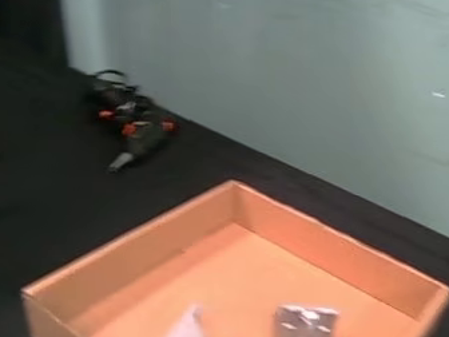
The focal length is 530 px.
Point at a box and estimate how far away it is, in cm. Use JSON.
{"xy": [100, 284], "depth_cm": 36.0}
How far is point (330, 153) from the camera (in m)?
0.871
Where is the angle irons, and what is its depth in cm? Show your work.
Position in the image: (305, 332)
Endpoints: (275, 330), (333, 333)
Apparent size = √((333 − 275)² + (333 − 330)²) = 58 px
Actual size ≈ 3.8 cm
Depth = focal length × actual size ÷ apparent size = 530 × 3.8 ÷ 58 = 34.7 cm
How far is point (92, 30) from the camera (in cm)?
110.3
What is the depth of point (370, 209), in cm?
52.3
